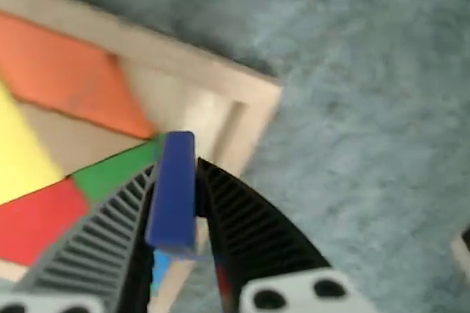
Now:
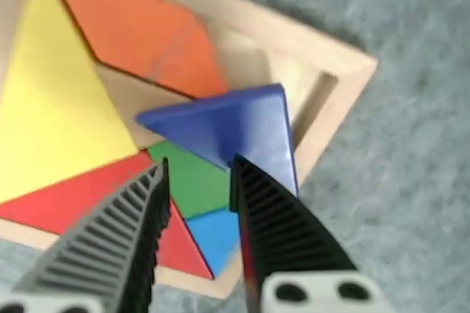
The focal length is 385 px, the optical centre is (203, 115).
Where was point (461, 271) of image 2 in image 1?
[396, 283]
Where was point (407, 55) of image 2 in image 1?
[315, 81]
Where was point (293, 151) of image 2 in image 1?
hidden
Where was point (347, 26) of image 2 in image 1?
[256, 53]
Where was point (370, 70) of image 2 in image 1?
[282, 96]
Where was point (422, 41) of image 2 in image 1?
[328, 68]
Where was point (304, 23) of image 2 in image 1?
[215, 52]
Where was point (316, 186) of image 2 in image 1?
hidden
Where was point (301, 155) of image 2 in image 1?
hidden
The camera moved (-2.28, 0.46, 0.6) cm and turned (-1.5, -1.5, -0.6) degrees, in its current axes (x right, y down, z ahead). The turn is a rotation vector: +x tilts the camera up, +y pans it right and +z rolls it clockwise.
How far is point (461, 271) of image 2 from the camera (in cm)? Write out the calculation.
Match in image 1: (396, 283)
Lens distortion: small
Corrected for the turn = (396, 283) rotated by (1.5, 1.5, 0.6) degrees = (405, 275)
Shift in x = 405 - 461 = -56 px
Pixels from centre = 405 - 203 = 202 px
Depth = (focal length * move right - pixels from centre * move ahead) / shift = (385 * (-2.28) - 202 * 0.6) / (-56) = (-877.8 - 121.2) / (-56) = -999 / (-56) = 17.8 cm
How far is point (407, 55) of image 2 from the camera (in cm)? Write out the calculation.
Match in image 1: (315, 81)
Lens distortion: small
Corrected for the turn = (315, 81) rotated by (1.5, 1.5, 0.6) degrees = (327, 72)
Shift in x = 327 - 407 = -80 px
Pixels from centre = 327 - 203 = 124 px
Depth = (focal length * move right - pixels from centre * move ahead) / shift = (385 * (-2.28) - 124 * 0.6) / (-80) = (-877.8 - 74.4) / (-80) = -952.2 / (-80) = 11.9 cm
